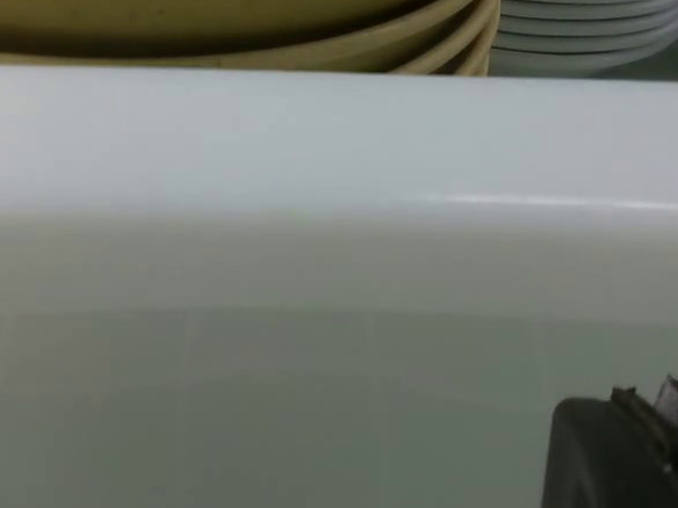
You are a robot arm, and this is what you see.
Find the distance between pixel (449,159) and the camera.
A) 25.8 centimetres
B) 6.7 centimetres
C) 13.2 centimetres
C) 13.2 centimetres
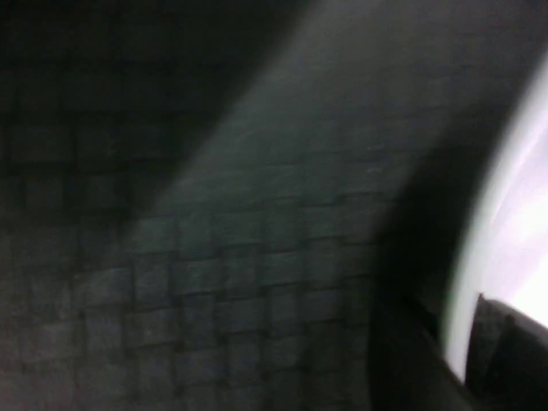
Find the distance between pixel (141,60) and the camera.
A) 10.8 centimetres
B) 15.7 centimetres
A) 10.8 centimetres
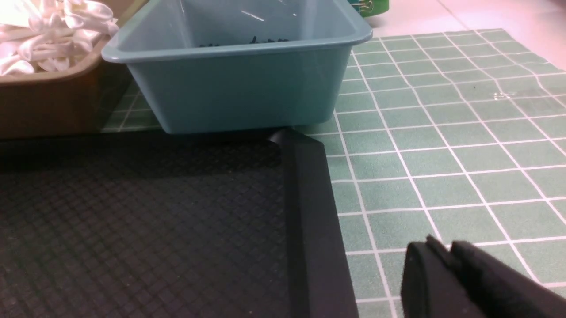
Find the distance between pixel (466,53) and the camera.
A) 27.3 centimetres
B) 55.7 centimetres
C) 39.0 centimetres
B) 55.7 centimetres
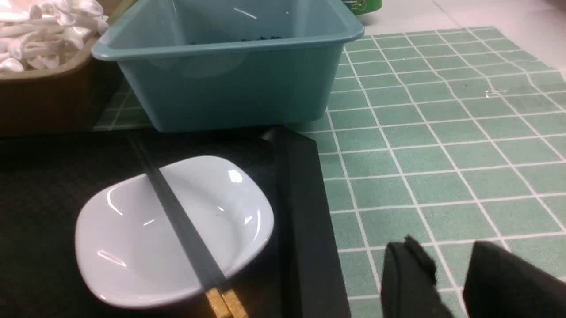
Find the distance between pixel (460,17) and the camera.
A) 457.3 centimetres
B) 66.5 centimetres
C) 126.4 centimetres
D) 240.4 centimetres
B) 66.5 centimetres
